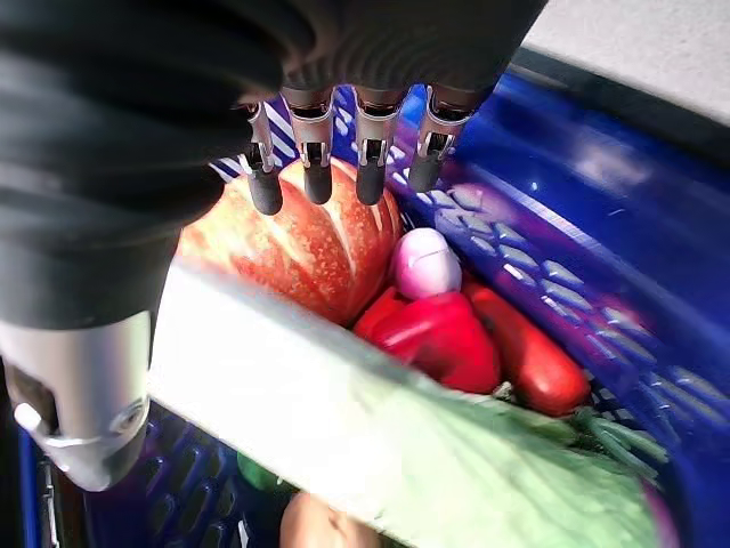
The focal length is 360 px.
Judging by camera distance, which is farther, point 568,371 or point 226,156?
point 568,371

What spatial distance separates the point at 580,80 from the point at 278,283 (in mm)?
211

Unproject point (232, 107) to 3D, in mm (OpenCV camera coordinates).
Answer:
(-19, -30, 61)

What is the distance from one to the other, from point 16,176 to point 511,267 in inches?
9.52

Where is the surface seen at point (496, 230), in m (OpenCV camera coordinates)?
(0.091, -0.037, 0.223)

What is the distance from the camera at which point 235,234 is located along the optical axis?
0.871ft

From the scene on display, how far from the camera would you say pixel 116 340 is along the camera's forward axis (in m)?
0.069

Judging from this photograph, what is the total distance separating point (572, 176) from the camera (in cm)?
15.1

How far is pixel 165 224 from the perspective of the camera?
61mm

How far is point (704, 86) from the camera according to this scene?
0.428 feet

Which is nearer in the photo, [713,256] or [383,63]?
[383,63]

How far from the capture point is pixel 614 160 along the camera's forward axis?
0.441 feet

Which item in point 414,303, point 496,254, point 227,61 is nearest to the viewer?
point 227,61

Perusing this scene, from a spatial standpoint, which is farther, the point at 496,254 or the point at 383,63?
the point at 496,254

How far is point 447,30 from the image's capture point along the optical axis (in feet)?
0.229

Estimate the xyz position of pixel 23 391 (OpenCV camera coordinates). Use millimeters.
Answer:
(-60, 18, 67)

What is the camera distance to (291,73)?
0.251ft

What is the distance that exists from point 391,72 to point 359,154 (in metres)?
0.079

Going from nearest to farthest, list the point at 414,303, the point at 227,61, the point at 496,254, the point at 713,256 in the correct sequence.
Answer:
the point at 227,61 → the point at 713,256 → the point at 496,254 → the point at 414,303

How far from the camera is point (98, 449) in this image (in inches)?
3.02

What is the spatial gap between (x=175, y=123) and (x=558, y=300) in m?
0.224

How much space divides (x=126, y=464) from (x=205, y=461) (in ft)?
0.794

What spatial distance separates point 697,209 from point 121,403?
17.3 cm
